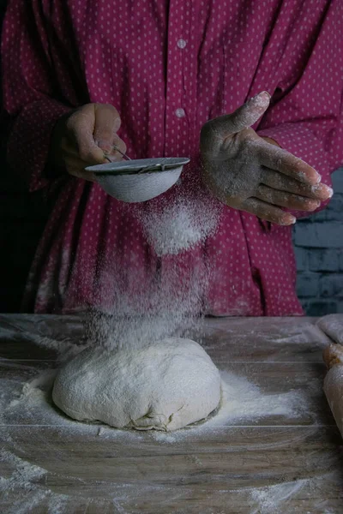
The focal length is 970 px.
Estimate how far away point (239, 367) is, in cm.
130.4
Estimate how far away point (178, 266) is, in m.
1.486
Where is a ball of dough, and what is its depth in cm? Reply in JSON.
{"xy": [140, 385], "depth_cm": 116.6}
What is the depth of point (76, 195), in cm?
153.1
